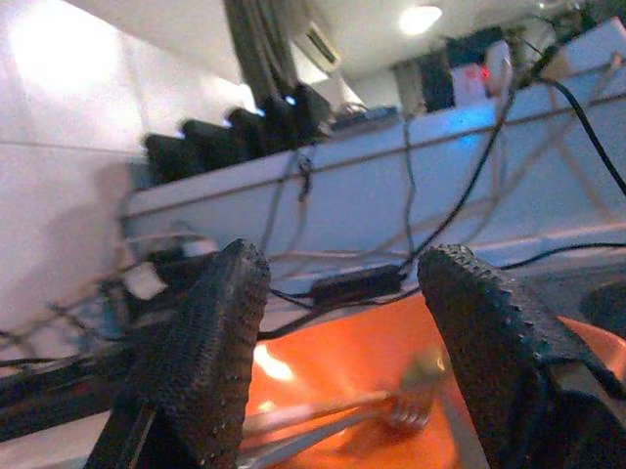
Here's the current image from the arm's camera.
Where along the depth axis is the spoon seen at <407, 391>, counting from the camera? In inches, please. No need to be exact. 9 in
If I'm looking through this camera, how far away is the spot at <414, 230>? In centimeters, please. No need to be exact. 57 cm
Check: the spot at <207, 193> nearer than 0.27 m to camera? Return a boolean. false
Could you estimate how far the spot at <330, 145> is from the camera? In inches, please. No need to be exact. 23 in
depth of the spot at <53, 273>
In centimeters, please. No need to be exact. 59 cm
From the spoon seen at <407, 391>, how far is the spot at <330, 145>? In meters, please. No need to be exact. 0.41 m
